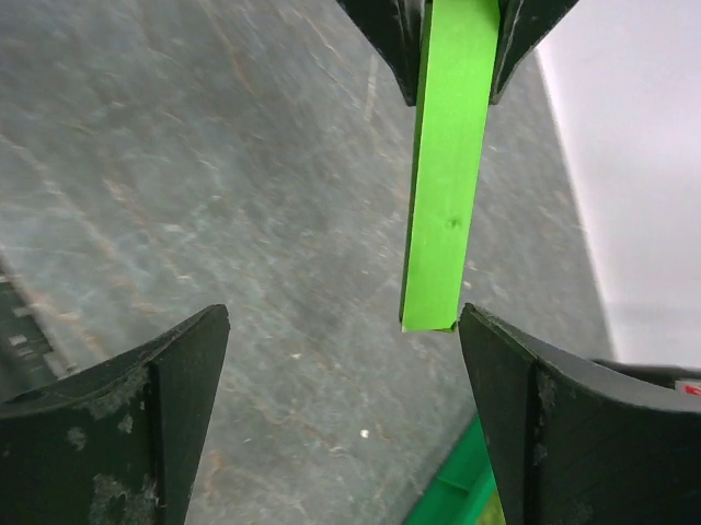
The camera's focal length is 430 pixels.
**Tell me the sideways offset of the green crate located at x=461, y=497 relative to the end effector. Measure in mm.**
101 millimetres to the right

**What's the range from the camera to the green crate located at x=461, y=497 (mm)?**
371 millimetres

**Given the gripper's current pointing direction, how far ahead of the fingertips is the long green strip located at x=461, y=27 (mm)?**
62 millimetres

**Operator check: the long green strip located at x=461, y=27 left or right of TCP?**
right

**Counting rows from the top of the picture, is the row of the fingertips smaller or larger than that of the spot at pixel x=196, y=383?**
smaller

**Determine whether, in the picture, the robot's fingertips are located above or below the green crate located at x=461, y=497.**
above

